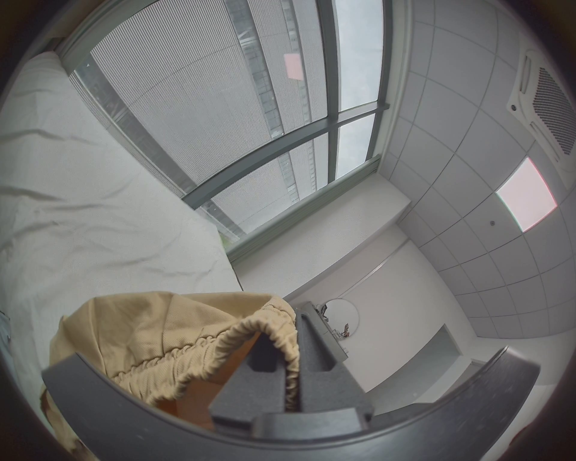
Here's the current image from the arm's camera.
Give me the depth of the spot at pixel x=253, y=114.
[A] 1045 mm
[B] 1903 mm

A

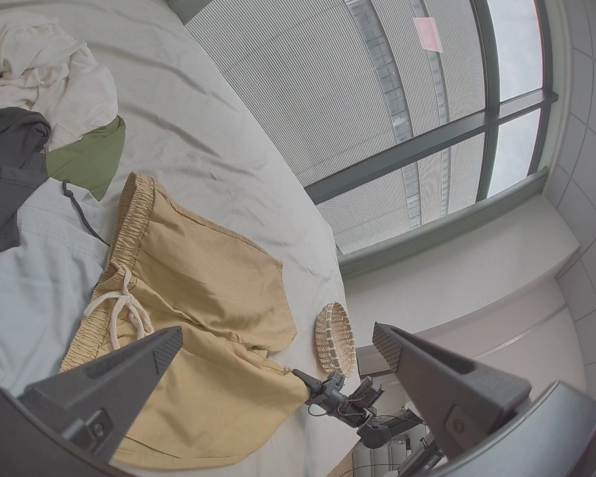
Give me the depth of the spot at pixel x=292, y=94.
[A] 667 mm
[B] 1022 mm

B

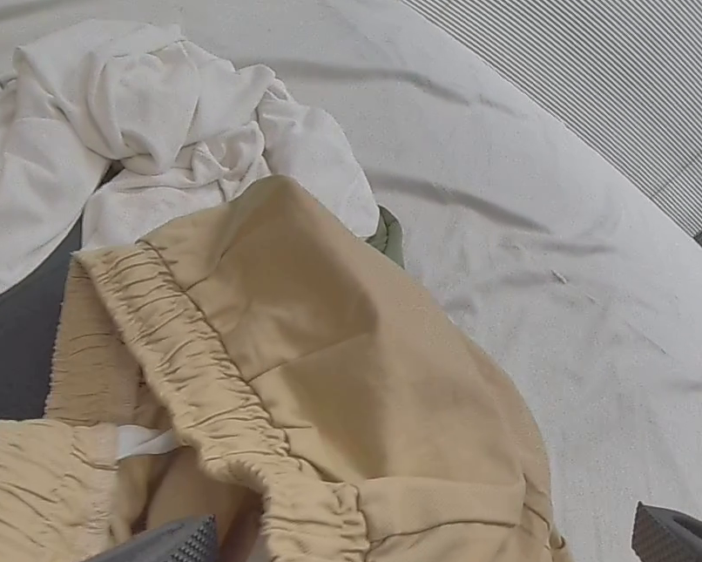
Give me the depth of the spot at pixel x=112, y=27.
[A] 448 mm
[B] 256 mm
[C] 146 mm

B

